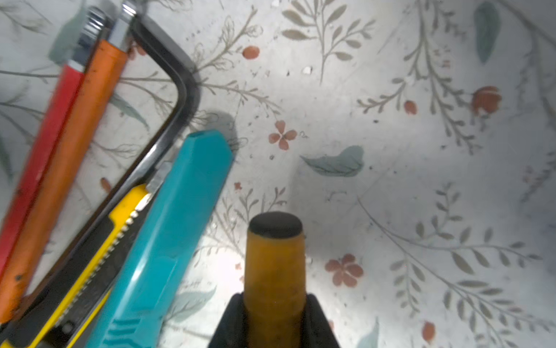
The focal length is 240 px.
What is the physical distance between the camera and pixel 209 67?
115 mm

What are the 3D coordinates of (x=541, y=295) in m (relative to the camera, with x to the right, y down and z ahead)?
(0.119, 0.051, 0.112)

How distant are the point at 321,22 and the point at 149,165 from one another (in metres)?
0.103

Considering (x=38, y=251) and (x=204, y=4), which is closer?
(x=204, y=4)

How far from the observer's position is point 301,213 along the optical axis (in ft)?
0.391

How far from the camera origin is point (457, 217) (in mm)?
112

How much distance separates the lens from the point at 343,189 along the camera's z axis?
4.56 inches

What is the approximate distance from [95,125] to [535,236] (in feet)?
0.695

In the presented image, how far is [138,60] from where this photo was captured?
0.390 ft

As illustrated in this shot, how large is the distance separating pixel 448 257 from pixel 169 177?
5.15 inches

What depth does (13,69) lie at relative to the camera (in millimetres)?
126

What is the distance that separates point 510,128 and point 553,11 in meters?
0.045

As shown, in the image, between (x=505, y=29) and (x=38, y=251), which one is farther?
(x=38, y=251)

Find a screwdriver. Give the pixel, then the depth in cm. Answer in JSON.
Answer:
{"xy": [274, 258], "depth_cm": 7.8}

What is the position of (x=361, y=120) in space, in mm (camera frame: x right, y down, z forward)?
(38, -23, 111)

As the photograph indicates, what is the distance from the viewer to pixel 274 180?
119 mm

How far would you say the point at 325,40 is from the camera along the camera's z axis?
4.27 inches
